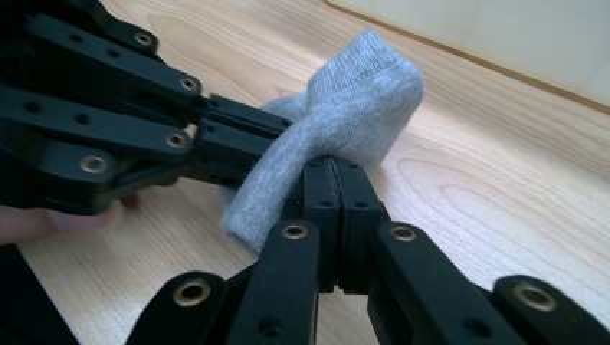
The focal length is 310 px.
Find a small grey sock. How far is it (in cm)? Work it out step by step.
Position in the image: (350, 114)
Edge pixels: (229, 205), (415, 67)
Size in pixels = sqrt((415 - 229)**2 + (205 - 67)**2) = 232 px
Actual size ~ 6.7 cm
Depth = focal length * actual size / size in pixels = 310 * 6.7 / 232 = 9.0 cm
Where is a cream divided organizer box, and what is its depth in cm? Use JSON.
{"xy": [541, 38], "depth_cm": 13.9}
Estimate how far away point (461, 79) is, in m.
0.166
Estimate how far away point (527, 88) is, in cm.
15.9
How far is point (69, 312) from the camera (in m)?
0.122
